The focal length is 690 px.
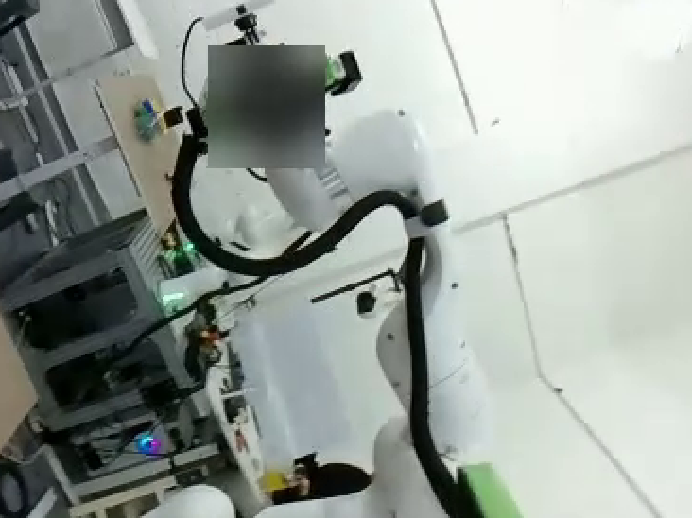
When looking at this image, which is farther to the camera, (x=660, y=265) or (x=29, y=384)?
(x=660, y=265)

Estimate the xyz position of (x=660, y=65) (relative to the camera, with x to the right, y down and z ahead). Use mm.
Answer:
(2204, -1354, 4319)

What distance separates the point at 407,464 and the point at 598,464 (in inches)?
136.47

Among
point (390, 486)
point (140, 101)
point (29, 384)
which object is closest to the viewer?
point (390, 486)

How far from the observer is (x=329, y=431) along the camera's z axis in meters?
2.753

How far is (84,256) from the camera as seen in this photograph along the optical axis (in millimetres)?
2440

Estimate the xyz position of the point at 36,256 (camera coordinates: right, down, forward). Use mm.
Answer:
(-1442, -29, 2997)

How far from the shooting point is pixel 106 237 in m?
2.648

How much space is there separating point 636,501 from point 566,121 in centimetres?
242.0

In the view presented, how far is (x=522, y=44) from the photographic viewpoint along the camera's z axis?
4.204 metres

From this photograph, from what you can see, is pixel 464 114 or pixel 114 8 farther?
pixel 464 114

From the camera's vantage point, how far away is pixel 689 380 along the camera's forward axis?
413.0 centimetres

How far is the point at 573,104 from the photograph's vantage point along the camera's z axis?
4.350m

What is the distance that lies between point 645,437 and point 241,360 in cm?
261.1

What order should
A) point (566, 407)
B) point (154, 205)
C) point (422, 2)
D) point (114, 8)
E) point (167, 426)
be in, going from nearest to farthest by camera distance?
point (154, 205)
point (167, 426)
point (114, 8)
point (422, 2)
point (566, 407)

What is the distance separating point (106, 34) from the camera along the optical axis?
3.700 metres

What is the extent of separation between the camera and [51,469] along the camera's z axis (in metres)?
2.561

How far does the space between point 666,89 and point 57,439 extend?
4333mm

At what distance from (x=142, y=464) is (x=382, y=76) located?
270.6 centimetres

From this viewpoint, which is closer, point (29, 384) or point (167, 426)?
point (29, 384)

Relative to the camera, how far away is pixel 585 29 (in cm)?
420.7

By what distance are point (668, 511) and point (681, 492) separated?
0.165 m

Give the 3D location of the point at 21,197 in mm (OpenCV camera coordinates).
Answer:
(-1283, -263, 2525)
